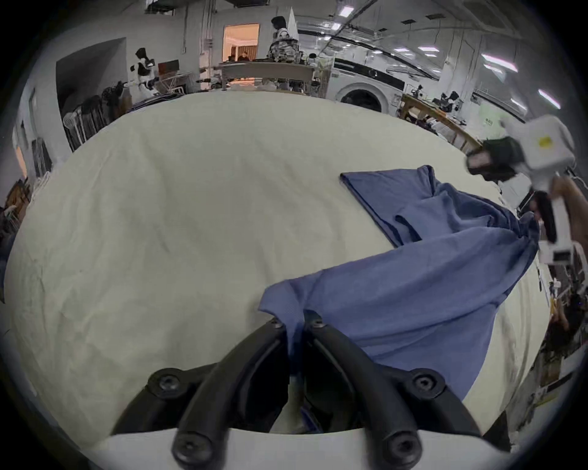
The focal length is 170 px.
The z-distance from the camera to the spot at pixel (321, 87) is 1029 mm.
